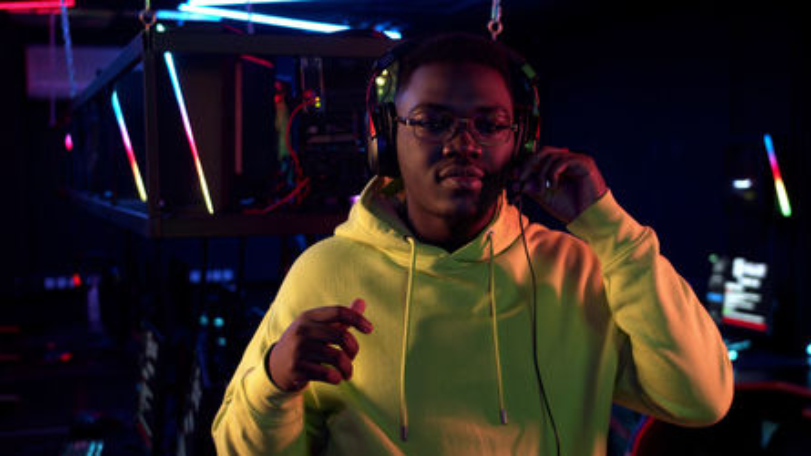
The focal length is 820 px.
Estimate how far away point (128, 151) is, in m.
2.441
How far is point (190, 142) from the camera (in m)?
1.673
